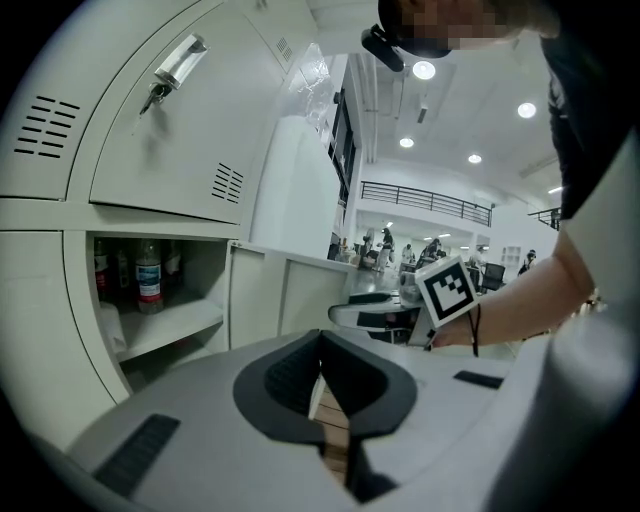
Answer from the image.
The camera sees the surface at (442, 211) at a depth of 481.8 cm.
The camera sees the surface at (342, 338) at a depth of 9.2 cm.
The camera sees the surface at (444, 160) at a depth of 422.5 cm.
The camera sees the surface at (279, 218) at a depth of 35.3 cm.
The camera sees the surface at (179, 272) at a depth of 42.9 cm.
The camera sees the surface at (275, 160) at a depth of 34.1 cm.
